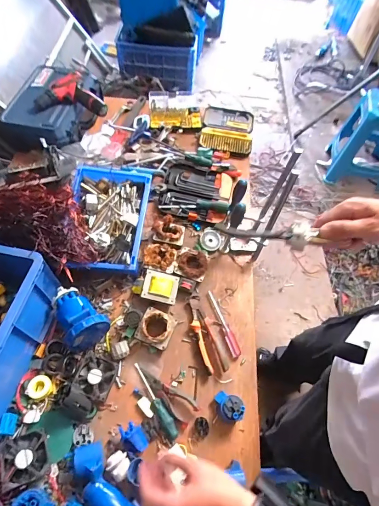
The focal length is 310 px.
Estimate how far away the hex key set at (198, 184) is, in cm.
100.1
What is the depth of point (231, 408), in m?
0.641
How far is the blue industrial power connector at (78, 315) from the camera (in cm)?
71.3
